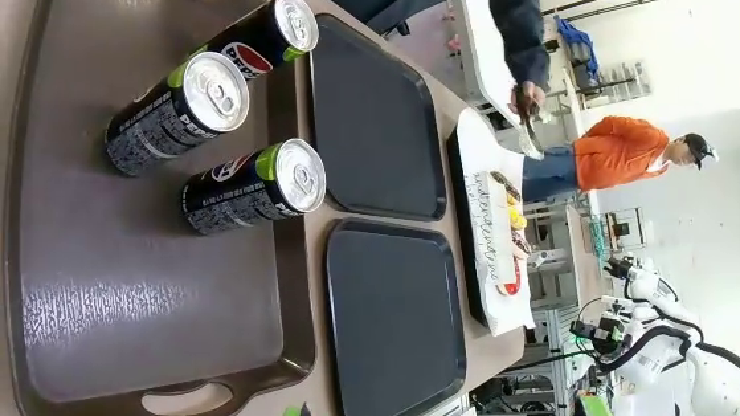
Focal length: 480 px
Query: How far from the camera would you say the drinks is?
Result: 0.311 meters
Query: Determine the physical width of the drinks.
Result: 0.046 meters
